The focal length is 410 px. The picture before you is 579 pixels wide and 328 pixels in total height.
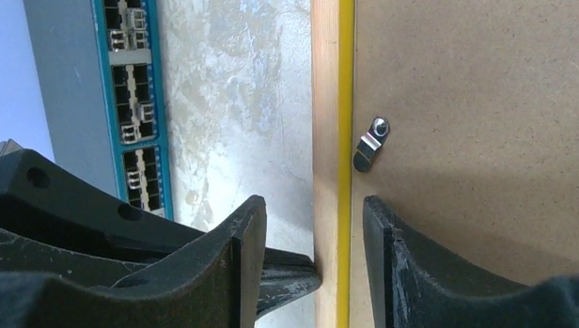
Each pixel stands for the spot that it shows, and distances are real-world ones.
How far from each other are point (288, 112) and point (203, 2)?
3.85 inches

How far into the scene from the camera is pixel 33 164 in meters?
0.14

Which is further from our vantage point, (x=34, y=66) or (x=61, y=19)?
(x=34, y=66)

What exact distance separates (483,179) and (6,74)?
574 millimetres

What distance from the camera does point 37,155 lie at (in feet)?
0.47

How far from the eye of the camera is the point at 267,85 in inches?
8.37

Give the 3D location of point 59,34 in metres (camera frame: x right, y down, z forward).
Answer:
(-0.205, -0.116, 0.377)

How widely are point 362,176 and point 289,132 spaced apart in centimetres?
6.3

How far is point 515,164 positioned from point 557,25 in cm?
3.7

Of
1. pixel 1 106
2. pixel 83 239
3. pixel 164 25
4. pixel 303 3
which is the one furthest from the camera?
pixel 1 106

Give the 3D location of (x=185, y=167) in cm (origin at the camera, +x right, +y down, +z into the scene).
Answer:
(-7.9, 0.3, 32.2)

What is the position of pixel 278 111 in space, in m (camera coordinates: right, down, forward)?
(-0.005, -0.027, 0.209)

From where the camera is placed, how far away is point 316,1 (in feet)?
0.47

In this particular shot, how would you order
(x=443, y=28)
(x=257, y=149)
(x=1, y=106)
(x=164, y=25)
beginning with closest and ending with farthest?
(x=443, y=28), (x=257, y=149), (x=164, y=25), (x=1, y=106)

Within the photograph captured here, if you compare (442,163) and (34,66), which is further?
(34,66)

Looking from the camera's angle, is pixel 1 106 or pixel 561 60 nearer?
pixel 561 60

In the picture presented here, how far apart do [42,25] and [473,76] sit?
458 mm

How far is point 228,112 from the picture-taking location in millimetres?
251

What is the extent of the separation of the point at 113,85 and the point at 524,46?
0.28 m

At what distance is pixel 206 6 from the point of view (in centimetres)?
24.5

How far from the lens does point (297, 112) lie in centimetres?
19.7

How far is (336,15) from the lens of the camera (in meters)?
0.14

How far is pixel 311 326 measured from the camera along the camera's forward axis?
22.8 centimetres
